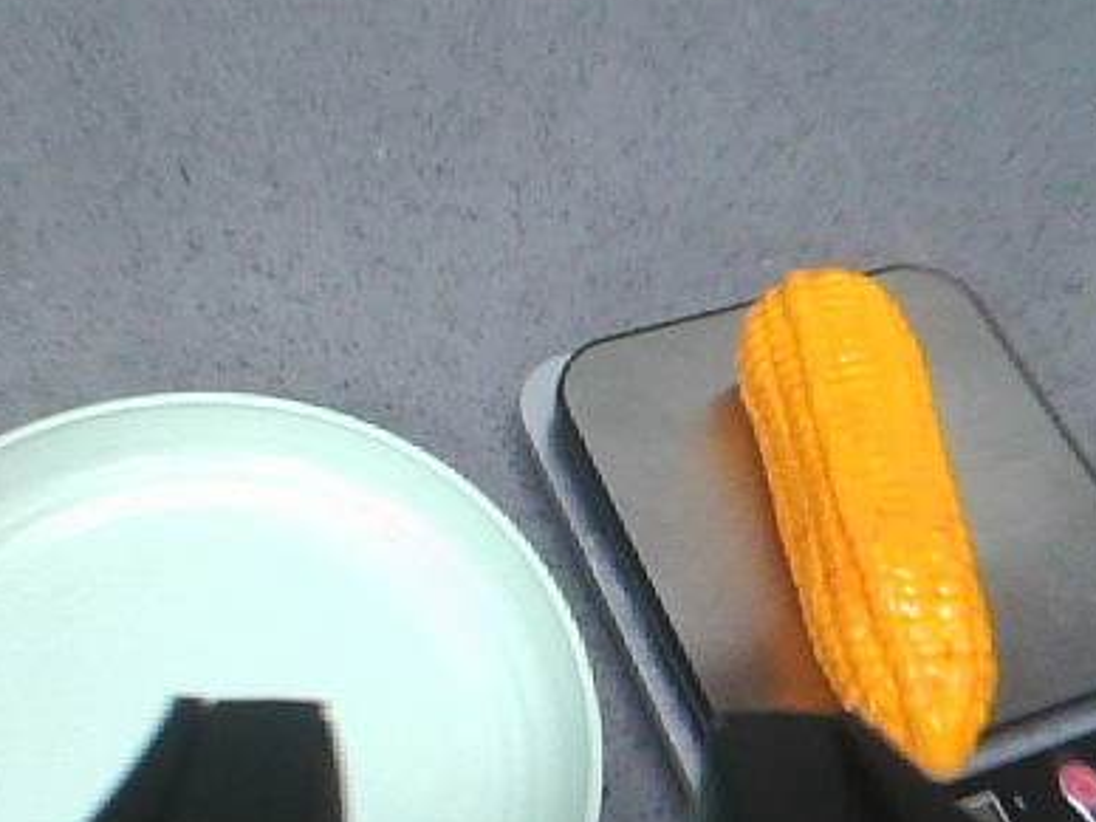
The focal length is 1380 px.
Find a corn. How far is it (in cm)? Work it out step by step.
Position in the image: (837, 388)
Opposite edges: (804, 273), (940, 772)
Span in pixels = sqrt((940 - 804)**2 + (772 - 273)**2) = 517 px
Real span ~ 12.9 cm
Depth = focal length * real span / span in pixels = 1380 * 12.9 / 517 = 34.4 cm
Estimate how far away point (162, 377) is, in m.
0.41
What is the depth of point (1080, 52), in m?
0.55
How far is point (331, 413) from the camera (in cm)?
37.7
